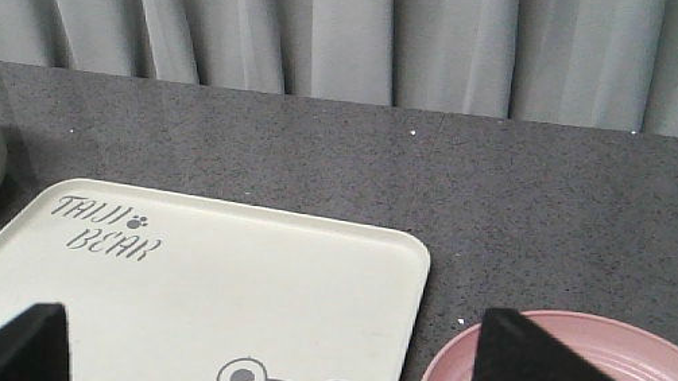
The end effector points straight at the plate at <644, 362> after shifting 23.7 centimetres right and 18.8 centimetres down.
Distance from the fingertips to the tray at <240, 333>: 39.1 centimetres.
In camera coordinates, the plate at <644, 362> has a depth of 43.2 centimetres.
